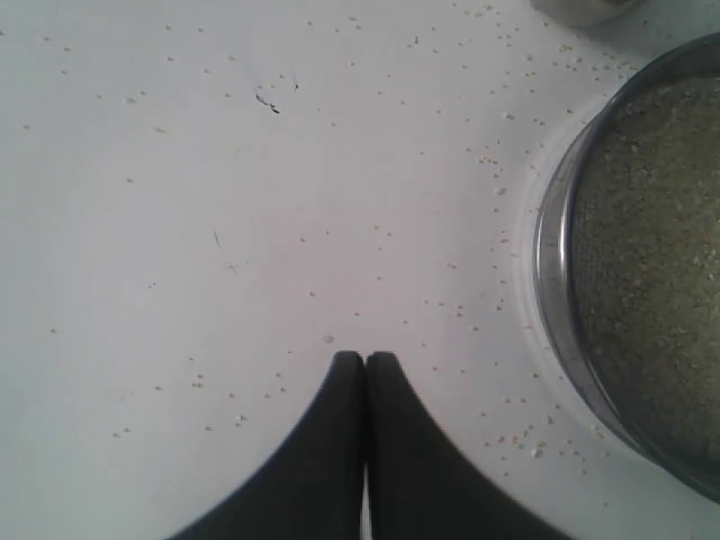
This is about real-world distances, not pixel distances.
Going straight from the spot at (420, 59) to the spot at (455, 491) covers 0.25m.
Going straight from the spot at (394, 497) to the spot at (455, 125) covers 0.24m.
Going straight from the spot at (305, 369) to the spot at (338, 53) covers 0.16m.
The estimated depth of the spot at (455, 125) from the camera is 0.28m.
